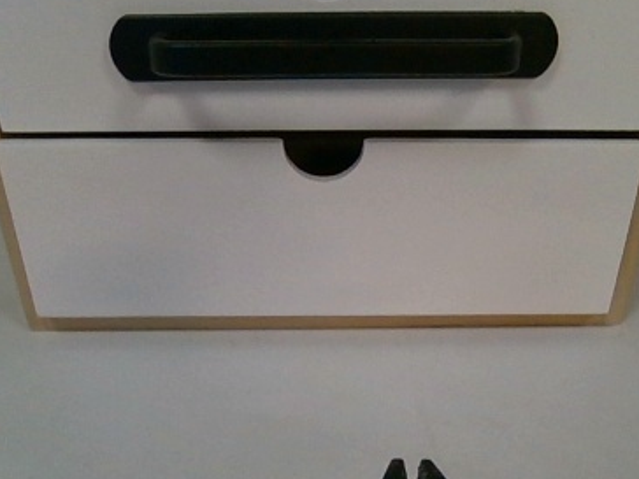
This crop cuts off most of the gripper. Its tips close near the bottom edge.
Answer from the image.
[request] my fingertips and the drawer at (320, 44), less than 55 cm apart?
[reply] Yes.
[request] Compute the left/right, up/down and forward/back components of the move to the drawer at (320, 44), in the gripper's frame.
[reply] 1.6 cm to the left, then 2.2 cm up, then 24.0 cm forward.
